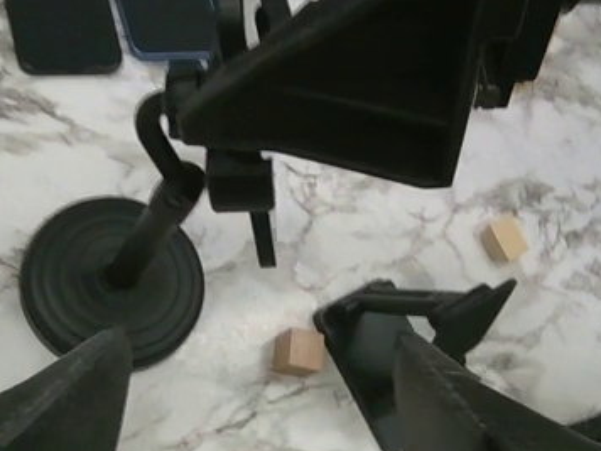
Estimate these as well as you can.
The distance from the camera to the surface at [505, 369] comes out to 21in.
The camera sees the surface at [54, 120] at a depth of 17in.
Judging by eye, the surface at [426, 260] is 21in from the camera.
Between the surface at [272, 438] and the surface at [465, 228], the object deeper in the scene is the surface at [465, 228].
The nearer to the camera, of the surface at [574, 125] and the surface at [191, 370], is the surface at [191, 370].
Measured point to point, the surface at [426, 260] and the surface at [505, 369] are 4in apart.
The direct distance between the surface at [465, 228] and the surface at [574, 125] works out to 9in.
